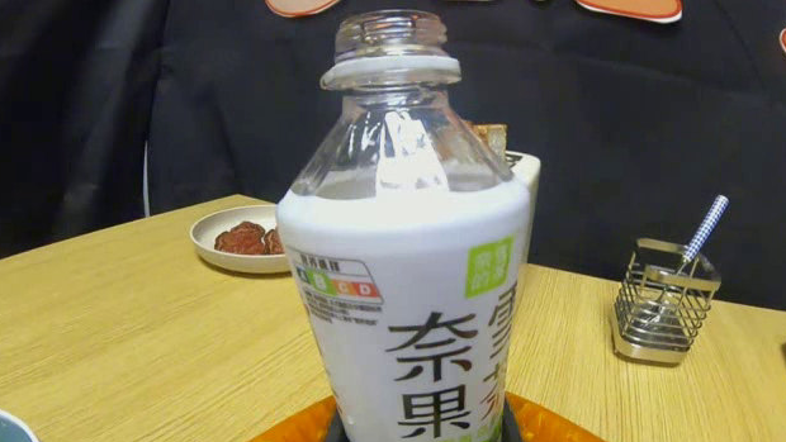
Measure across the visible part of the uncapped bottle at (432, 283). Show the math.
Real size: about 4.6 cm
Endpoints: (292, 270), (516, 291)
Size in pixels = sqrt((516 - 292)^2 + (291 - 270)^2) = 225 px
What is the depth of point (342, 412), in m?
0.103
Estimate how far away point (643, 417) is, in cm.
23.8
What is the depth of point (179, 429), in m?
0.204
